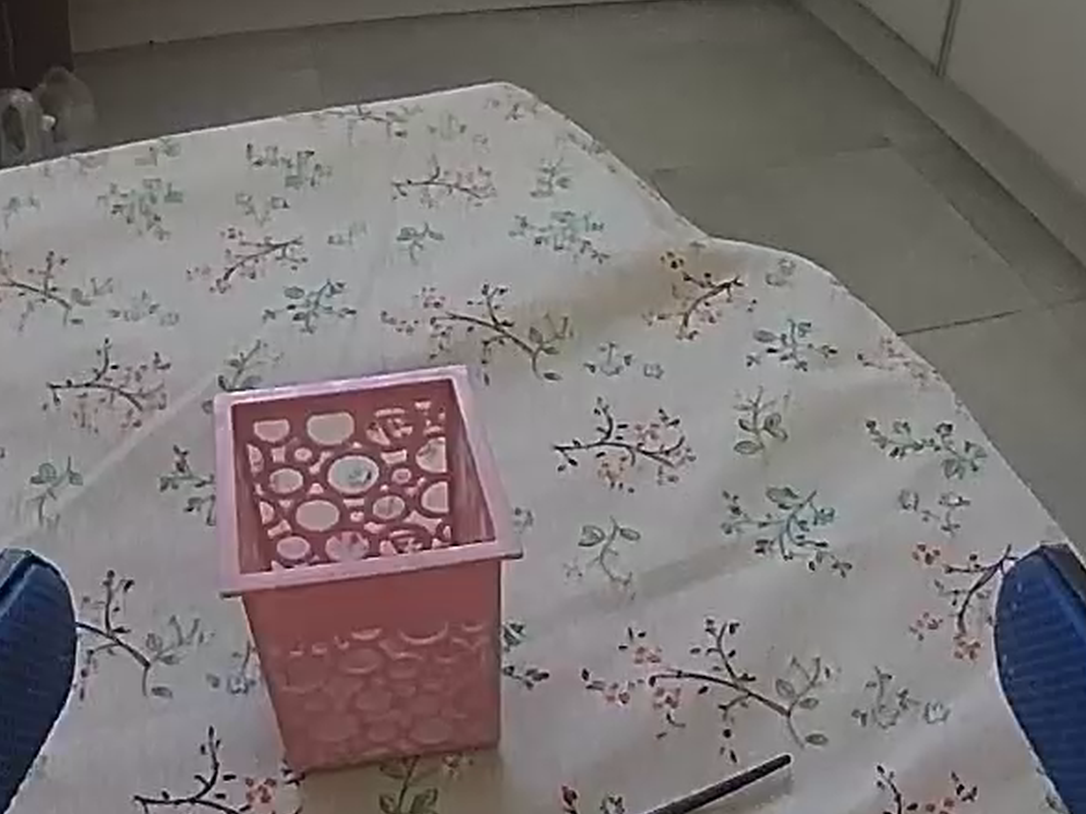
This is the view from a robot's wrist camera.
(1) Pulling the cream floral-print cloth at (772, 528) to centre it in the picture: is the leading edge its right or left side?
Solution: Left
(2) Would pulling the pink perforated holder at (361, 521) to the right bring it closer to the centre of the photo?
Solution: Yes
